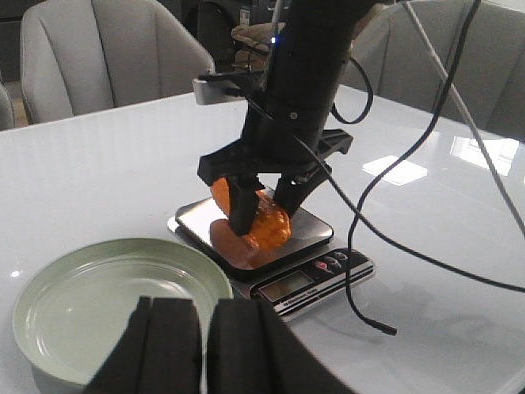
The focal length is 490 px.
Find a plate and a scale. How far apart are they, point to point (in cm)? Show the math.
Plate: at (72, 310), depth ≈ 46.3 cm
Scale: at (292, 275), depth ≈ 48.7 cm
Offset across the image ≈ 21.4 cm
Depth offset = 48.7 - 46.3 = 2.4 cm
Straight-line distance = sqrt(offset across the image^2 + depth offset^2) = sqrt(21.4^2 + 2.4^2) = 21.5 cm
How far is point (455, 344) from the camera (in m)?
0.446
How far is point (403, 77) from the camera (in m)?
1.161
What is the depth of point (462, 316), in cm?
47.6
